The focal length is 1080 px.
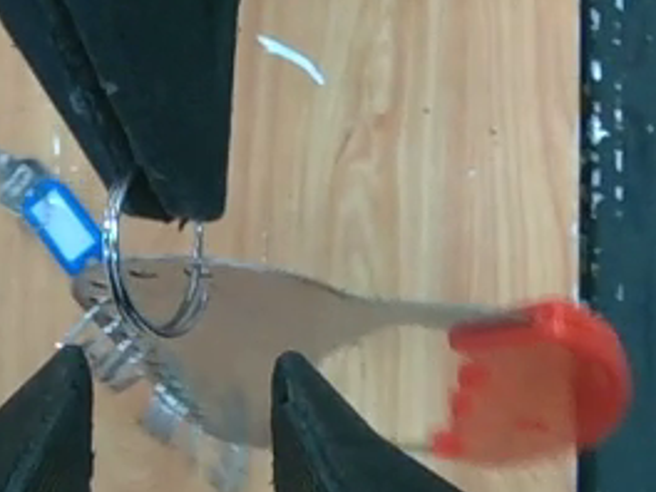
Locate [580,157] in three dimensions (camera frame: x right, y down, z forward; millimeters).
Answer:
(92, -33, 418)

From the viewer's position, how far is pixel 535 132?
419 mm

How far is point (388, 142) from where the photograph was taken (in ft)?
1.40

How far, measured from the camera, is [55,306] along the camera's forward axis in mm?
439

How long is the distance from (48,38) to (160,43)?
0.01 meters

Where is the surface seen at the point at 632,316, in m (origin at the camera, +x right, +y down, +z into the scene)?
(0.107, 0.025, 0.405)

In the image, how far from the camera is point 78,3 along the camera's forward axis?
115 millimetres

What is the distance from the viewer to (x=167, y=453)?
16.64 inches

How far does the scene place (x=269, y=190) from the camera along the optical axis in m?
0.43

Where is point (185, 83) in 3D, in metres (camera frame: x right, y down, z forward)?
(-0.017, -0.019, 0.127)

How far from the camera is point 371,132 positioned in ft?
1.41

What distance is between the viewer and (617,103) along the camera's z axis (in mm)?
417

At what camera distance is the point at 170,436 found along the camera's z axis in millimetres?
401
